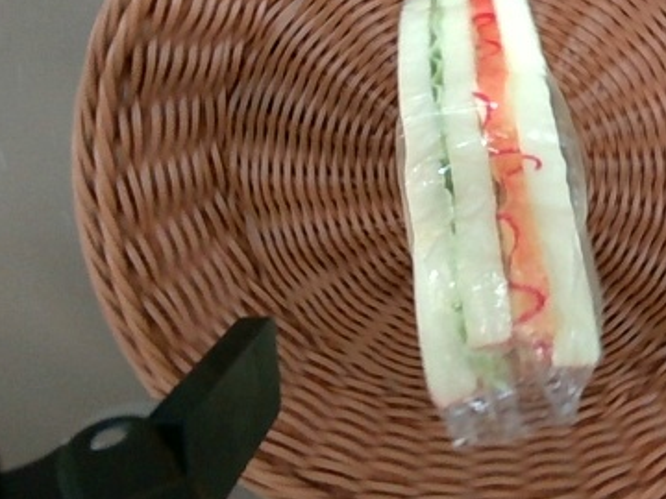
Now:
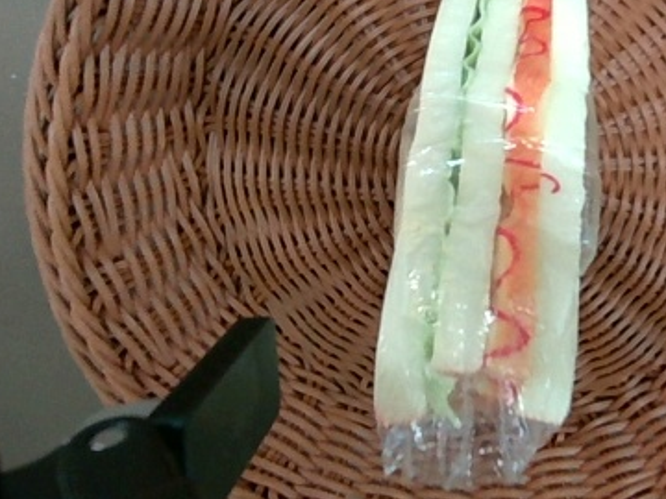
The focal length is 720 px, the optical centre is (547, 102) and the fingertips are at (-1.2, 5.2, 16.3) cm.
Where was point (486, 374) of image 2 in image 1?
[516, 339]
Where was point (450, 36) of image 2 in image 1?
[414, 62]
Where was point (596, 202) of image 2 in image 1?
[578, 171]
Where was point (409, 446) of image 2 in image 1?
[470, 417]
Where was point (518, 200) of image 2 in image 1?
[508, 185]
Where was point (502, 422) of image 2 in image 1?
[539, 376]
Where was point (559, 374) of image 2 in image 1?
[581, 322]
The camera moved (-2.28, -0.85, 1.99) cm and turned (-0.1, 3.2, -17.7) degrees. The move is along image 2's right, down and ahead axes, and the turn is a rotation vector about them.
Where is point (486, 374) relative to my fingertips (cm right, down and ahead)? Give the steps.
Match in image 1: (516, 339)
Lens distortion: small
With the camera's turn undone = (516, 339) rotated by (0.1, -3.2, 17.7) degrees = (405, 312)
Parallax in x = 405 - 486 = -81 px
Pixels from centre = 405 - 547 = -142 px
Depth = (focal length * move right - pixels from centre * move ahead) / parallax = (720 * (-2.28) - (-142) * 1.99) / (-81) = (-1641.6 - (-282.58)) / (-81) = -1359.02 / (-81) = 16.8 cm
Right of the camera = (x - centre x) * depth / focal length = (486 - 547) * 16.8 / 720 = -1.4 cm
Down from the camera = (y - centre y) * depth / focal length = (374 - 102) * 16.8 / 720 = 6.3 cm
Offset = (right, down, depth) - fingertips = (-1.4, 6.3, 16.8) - (-1.2, 5.2, 16.3) = (-0.2, 1.1, 0.5) cm
Between the fingers? maybe
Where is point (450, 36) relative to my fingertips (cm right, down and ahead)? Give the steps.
Match in image 1: (414, 62)
Lens distortion: small
With the camera's turn undone = (414, 62) rotated by (0.1, -3.2, 17.7) degrees = (392, 15)
Parallax in x = 392 - 450 = -58 px
Pixels from centre = 392 - 547 = -155 px
Depth = (focal length * move right - pixels from centre * move ahead) / parallax = (720 * (-2.28) - (-155) * 1.99) / (-58) = (-1641.6 - (-308.45)) / (-58) = -1333.15 / (-58) = 23.0 cm
Right of the camera = (x - centre x) * depth / focal length = (450 - 547) * 23.0 / 720 = -3.1 cm
Down from the camera = (y - centre y) * depth / focal length = (36 - 102) * 23.0 / 720 = -2.1 cm
Offset = (right, down, depth) - fingertips = (-3.1, -2.1, 23.0) - (-1.2, 5.2, 16.3) = (-1.9, -7.3, 6.7) cm
Between the fingers? no
